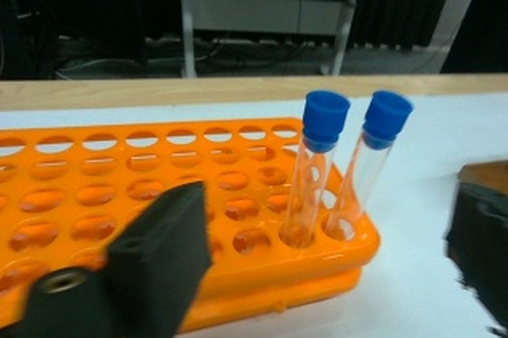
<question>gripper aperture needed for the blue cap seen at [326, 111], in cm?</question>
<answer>The blue cap seen at [326, 111]: about 1.5 cm.</answer>
